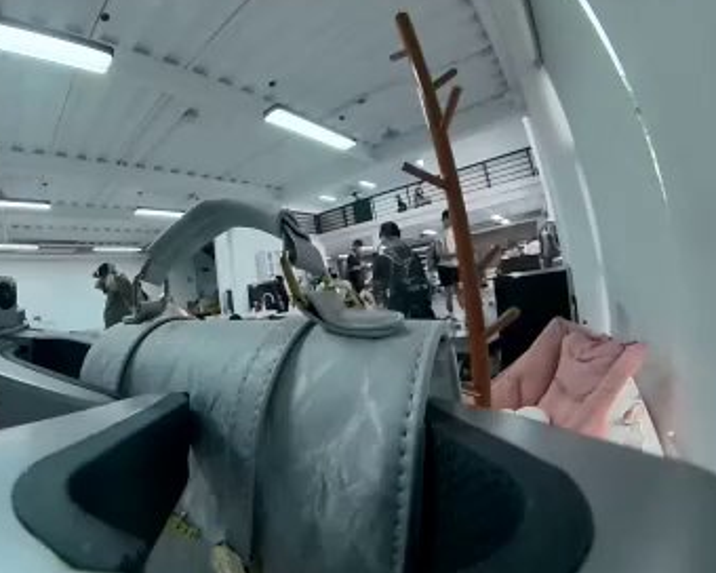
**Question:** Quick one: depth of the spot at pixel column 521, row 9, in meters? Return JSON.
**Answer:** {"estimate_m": 1.455}

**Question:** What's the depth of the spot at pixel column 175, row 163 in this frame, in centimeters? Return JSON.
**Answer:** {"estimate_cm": 321.1}

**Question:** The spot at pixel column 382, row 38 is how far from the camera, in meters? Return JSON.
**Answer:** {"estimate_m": 1.985}

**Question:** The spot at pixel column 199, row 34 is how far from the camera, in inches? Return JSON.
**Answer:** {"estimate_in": 59.0}

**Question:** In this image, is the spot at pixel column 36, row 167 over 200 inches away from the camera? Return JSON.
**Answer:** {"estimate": false}

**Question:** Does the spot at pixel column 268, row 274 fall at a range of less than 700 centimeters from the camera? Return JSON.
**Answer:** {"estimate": true}

